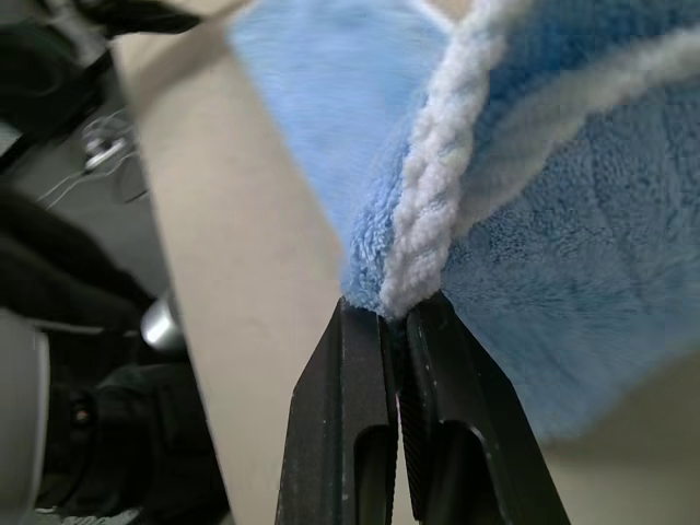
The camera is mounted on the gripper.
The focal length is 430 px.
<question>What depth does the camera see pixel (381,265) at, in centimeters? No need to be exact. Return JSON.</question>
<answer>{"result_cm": 7}</answer>
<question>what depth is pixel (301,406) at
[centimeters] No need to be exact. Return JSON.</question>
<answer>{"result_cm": 6}</answer>
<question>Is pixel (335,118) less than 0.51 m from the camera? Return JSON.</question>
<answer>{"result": true}</answer>
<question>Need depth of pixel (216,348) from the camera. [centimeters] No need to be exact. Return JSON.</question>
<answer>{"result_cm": 24}</answer>
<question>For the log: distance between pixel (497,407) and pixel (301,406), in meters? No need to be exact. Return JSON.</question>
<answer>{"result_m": 0.03}</answer>
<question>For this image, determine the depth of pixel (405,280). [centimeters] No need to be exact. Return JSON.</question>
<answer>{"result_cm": 7}</answer>
